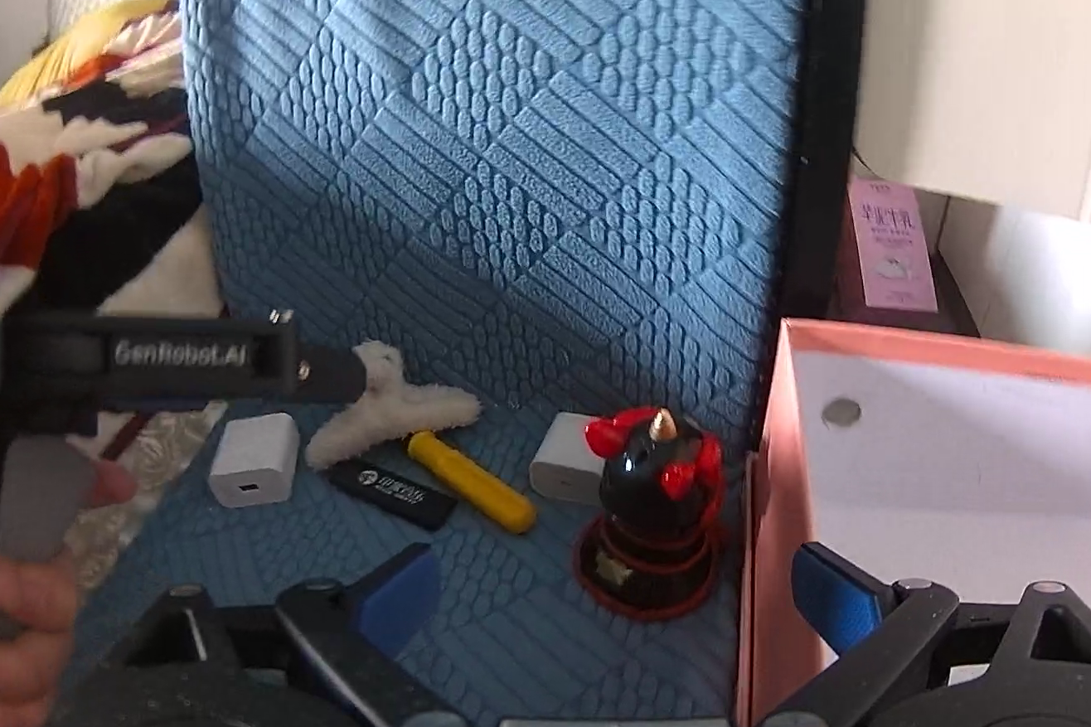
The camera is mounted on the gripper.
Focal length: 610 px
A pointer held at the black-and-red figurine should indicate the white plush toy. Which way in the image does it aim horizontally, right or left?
left
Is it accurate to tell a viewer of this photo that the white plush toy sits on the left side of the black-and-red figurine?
yes
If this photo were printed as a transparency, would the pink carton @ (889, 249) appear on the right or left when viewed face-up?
right
